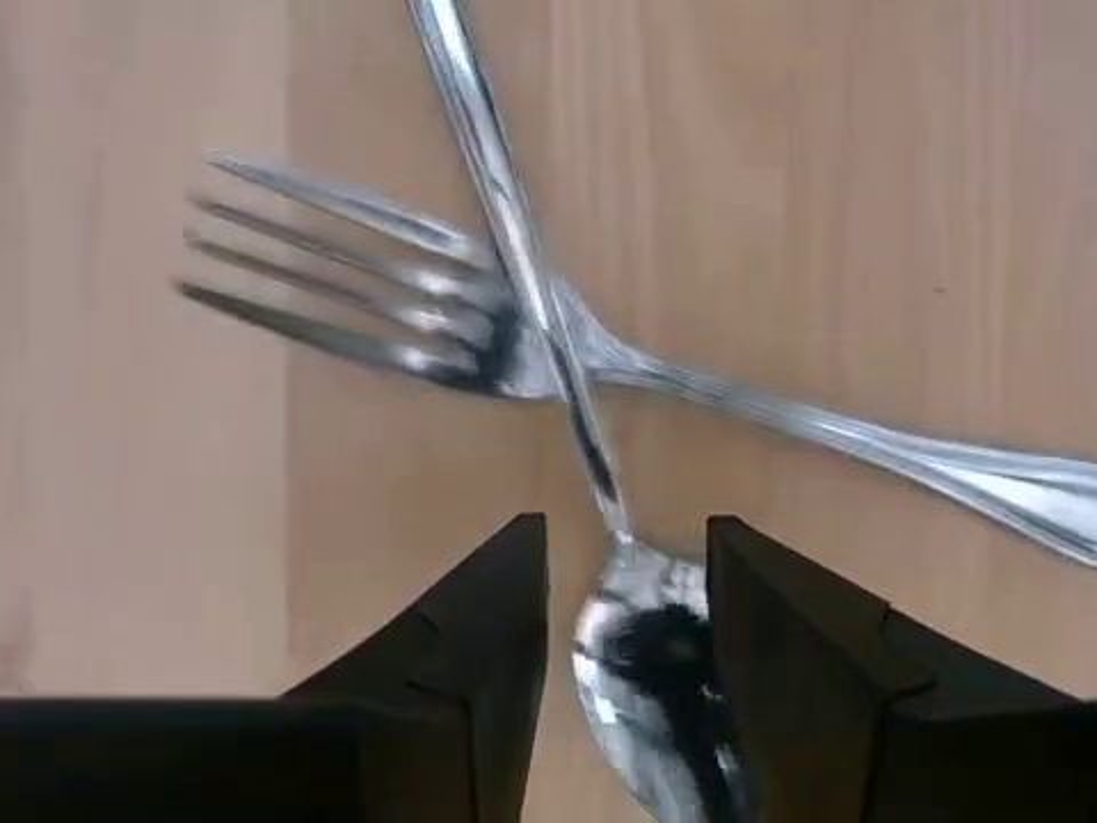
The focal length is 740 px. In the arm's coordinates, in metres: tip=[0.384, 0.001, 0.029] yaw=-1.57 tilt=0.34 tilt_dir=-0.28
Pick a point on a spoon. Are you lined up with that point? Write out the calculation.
Spoon: at (641, 664)
Where the gripper would land: (612, 519)
Offset right in the picture: about 0.005 m
Offset up in the picture: about -0.025 m
Picture right, in the arm's axes = (cos(yaw), sin(yaw)) = (cos(-1.57), sin(-1.57)) = (0.001, -1.000)
Picture up, in the arm's axes = (-sin(yaw), cos(yaw)) = (1.000, 0.001)
Move = offset right * picture right + offset up * picture up = 0.005 * (0.001, -1.000) + (-0.025) * (1.000, 0.001) = (-0.025, -0.005) m
Target = tip + move = (0.384, 0.001) + (-0.025, -0.005) = (0.359, -0.004) m
Distance to move = sqrt((-0.025)^2 + (-0.005)^2) = 0.025 m
Lined up (within 0.02 m)? 0.025 >= 0.02, so no
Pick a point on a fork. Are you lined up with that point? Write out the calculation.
Fork: at (796, 424)
Where the gripper would land: (612, 519)
Offset right in the picture: about 0.035 m
Offset up in the picture: about 0.018 m
Picture right, in the arm's axes = (cos(yaw), sin(yaw)) = (cos(-1.57), sin(-1.57)) = (0.001, -1.000)
Picture up, in the arm's axes = (-sin(yaw), cos(yaw)) = (1.000, 0.001)
Move = offset right * picture right + offset up * picture up = 0.035 * (0.001, -1.000) + 0.018 * (1.000, 0.001) = (0.018, -0.035) m
Target = tip + move = (0.384, 0.001) + (0.018, -0.035) = (0.402, -0.034) m
Distance to move = sqrt(0.018^2 + (-0.035)^2) = 0.039 m
Lined up (within 0.02 m)? 0.039 >= 0.02, so no
